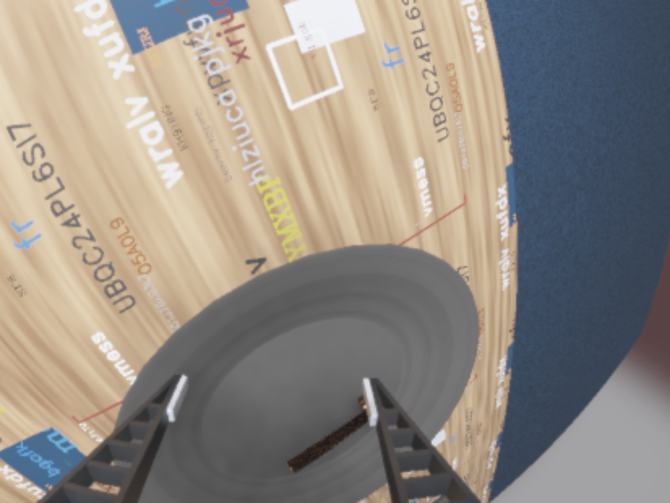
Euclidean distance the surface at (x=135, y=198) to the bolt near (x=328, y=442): 0.174m
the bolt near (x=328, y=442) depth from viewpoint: 0.216m
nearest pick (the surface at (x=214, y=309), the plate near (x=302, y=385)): the surface at (x=214, y=309)
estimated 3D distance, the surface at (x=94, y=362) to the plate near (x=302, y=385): 0.108m
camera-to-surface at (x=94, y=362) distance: 0.145m
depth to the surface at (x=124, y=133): 0.120m
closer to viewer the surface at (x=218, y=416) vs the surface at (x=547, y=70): the surface at (x=218, y=416)
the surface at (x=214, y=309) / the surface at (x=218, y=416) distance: 0.082m
